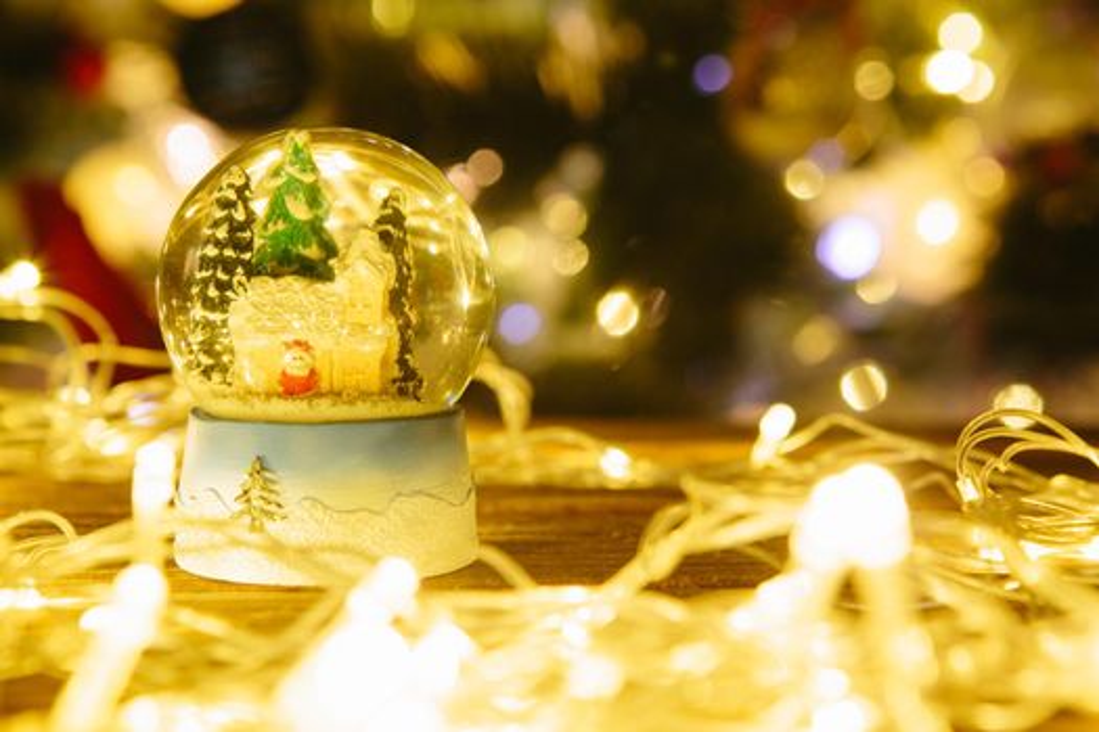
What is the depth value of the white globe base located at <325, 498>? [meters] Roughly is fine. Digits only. 0.42
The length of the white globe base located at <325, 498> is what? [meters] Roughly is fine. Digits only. 0.06
